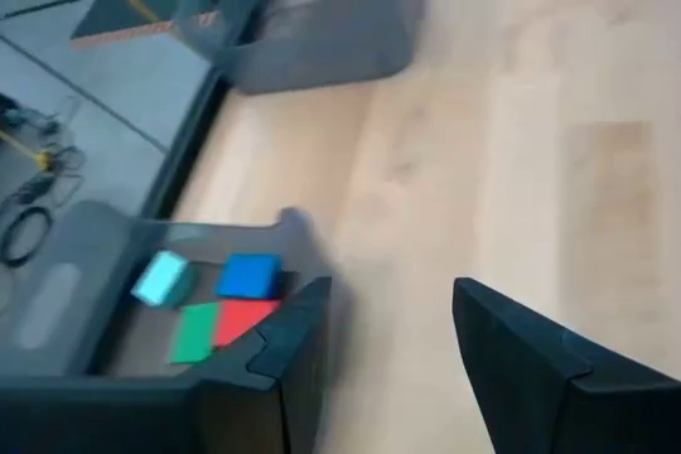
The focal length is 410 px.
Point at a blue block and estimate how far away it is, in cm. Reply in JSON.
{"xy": [252, 269], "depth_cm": 25.9}
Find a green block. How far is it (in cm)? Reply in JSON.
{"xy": [198, 314], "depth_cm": 26.2}
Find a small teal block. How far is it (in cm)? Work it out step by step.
Location: (163, 288)
Endpoints: (151, 305), (183, 257)
Apparent size = sqrt((183 - 151)^2 + (305 - 257)^2) = 58 px
Physical size ≈ 4.0 cm
Distance from the camera = focal length * physical size / apparent size = 410 * 4.0 / 58 = 28.3 cm
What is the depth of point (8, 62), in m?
2.807
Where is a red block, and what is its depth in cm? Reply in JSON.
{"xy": [244, 313], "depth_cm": 24.5}
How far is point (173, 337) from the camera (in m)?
0.293
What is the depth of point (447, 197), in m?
0.272
